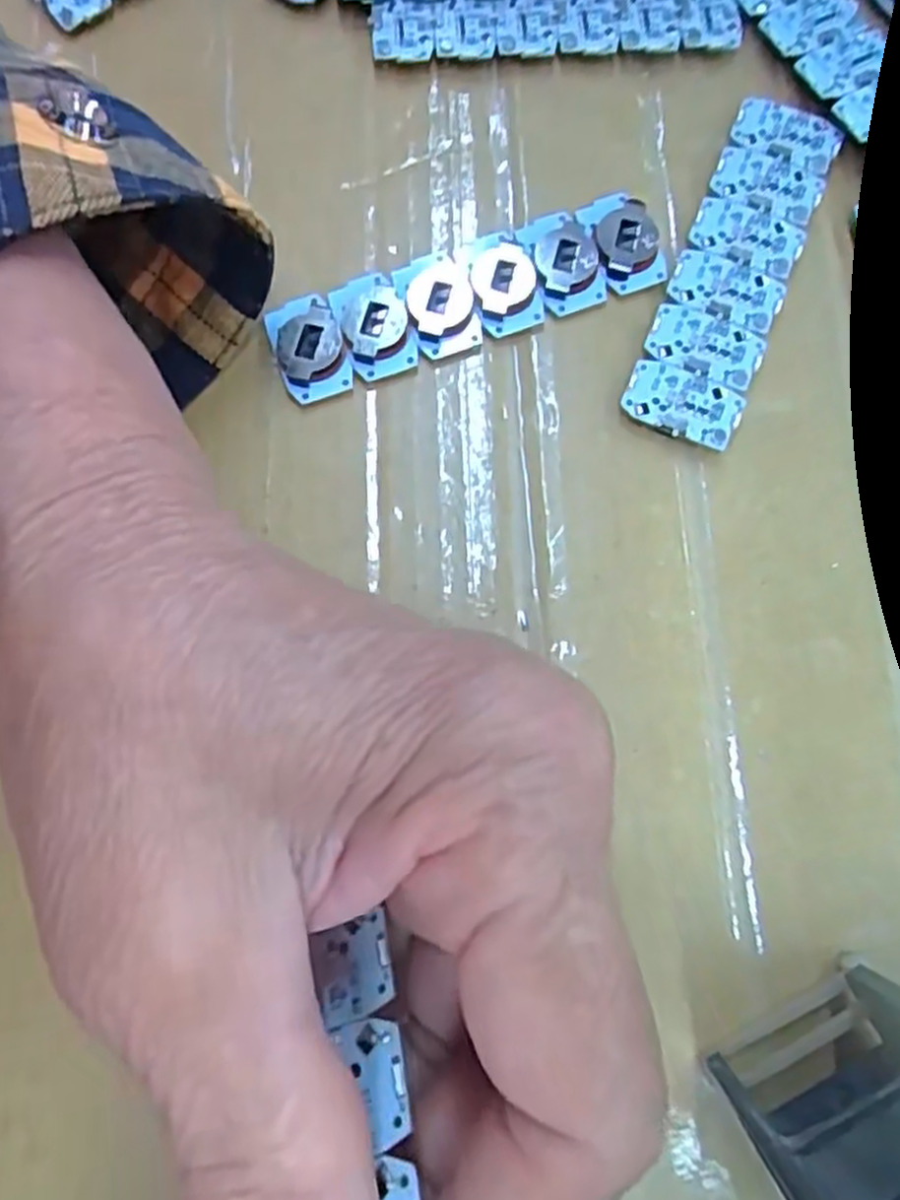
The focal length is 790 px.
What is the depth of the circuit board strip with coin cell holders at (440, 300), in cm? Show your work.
Endpoints: (275, 361), (659, 233)
Actual size ≈ 10.8 cm
Size in the image = √((659 − 275)² + (361 − 233)²) = 405 px
Distance from the camera = focal length × actual size / size in the image = 790 × 10.8 / 405 = 21.1 cm
